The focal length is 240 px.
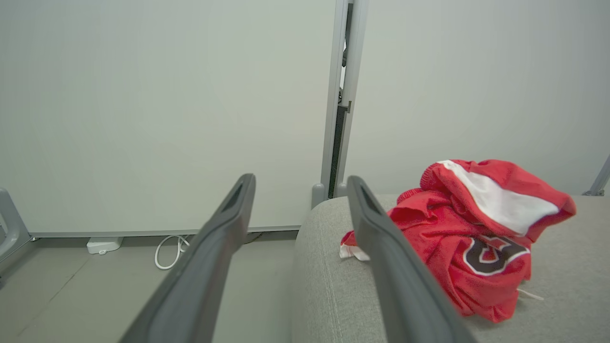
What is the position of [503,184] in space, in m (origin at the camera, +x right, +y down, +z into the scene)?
(0.213, 0.015, 0.241)

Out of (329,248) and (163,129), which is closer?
(329,248)

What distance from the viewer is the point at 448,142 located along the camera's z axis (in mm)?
738

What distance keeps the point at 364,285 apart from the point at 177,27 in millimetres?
648

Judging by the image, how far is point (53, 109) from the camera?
1.870 feet

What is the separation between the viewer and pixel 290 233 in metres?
0.901

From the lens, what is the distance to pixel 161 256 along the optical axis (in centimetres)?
76.0

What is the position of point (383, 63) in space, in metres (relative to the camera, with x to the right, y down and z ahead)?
(0.215, -0.284, 0.616)

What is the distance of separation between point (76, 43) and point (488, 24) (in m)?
1.031

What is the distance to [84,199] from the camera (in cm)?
68.1

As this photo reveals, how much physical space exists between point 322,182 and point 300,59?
1.207 feet

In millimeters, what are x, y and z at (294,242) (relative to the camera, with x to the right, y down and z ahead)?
(-31, 265, 857)

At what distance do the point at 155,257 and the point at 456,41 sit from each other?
43.35 inches

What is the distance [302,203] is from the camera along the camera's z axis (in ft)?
2.557

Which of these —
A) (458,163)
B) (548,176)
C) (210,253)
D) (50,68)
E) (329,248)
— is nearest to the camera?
(210,253)

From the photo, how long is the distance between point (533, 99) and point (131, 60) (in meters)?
1.154

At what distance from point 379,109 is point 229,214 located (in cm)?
66.4

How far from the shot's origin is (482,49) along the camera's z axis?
62.1 cm

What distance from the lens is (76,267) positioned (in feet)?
2.278

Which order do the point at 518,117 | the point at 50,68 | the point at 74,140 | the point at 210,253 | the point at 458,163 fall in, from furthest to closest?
the point at 518,117 > the point at 74,140 > the point at 50,68 > the point at 458,163 > the point at 210,253

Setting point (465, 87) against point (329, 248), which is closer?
point (329, 248)

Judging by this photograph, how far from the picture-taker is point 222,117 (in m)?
0.631

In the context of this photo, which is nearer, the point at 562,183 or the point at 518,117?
the point at 518,117
